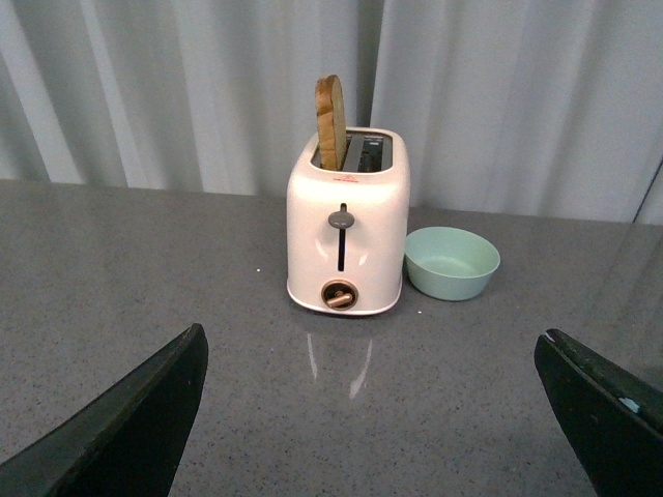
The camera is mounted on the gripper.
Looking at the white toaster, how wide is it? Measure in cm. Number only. 12.1
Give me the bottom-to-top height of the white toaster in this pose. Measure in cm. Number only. 16.7
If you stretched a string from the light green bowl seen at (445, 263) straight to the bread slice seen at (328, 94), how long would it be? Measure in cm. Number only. 28.5
